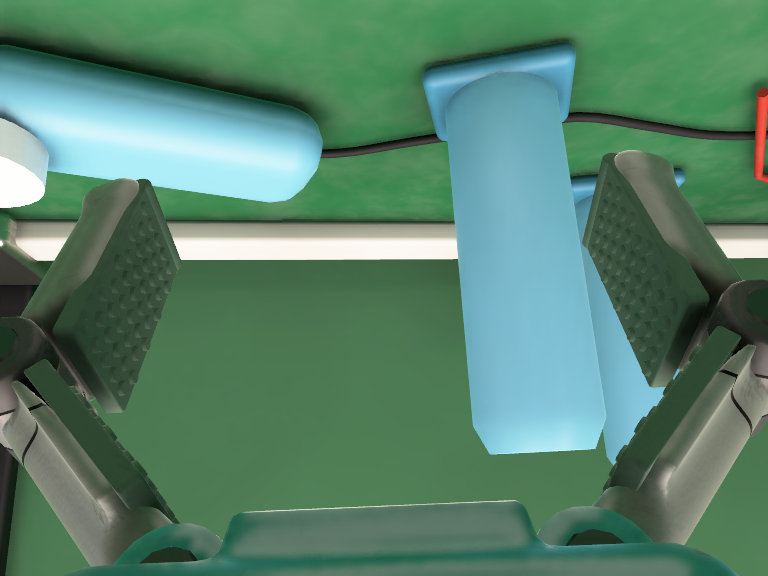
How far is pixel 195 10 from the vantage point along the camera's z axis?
0.358m

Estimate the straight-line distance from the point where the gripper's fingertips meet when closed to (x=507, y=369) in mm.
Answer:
237

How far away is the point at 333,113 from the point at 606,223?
0.376 metres

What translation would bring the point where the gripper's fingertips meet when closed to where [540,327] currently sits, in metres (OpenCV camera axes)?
(0.094, 0.041, 0.215)

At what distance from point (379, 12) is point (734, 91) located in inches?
11.64

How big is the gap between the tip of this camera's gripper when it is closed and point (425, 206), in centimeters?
51.9

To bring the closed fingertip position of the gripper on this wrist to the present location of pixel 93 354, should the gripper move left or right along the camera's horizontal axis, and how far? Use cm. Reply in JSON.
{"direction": "left", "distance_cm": 4.9}

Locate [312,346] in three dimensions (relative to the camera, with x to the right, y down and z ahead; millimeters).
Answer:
(-92, 75, 763)

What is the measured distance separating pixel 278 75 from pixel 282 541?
1.330 feet

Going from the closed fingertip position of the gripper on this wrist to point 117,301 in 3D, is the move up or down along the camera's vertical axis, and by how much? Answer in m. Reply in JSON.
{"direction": "down", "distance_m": 0.020}

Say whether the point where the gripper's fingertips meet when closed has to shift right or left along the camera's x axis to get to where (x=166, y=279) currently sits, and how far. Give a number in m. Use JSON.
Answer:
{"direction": "left", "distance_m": 0.048}

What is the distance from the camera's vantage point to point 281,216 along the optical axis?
2.147 feet

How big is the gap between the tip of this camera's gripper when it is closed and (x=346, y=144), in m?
0.396

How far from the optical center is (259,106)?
425 millimetres

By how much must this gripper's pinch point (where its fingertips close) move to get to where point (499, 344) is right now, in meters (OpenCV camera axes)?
(0.071, 0.052, 0.221)

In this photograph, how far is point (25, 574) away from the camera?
0.650 metres

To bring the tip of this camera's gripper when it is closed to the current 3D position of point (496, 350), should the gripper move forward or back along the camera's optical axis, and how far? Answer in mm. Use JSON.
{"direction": "forward", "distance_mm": 222}

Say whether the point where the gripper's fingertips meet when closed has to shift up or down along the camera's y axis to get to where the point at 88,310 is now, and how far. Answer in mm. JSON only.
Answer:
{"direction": "down", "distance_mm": 22}

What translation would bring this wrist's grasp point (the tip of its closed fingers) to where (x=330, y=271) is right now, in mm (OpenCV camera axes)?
(-70, -4, 660)

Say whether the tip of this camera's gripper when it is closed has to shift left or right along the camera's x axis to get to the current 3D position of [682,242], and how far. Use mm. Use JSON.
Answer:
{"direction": "right", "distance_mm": 53}
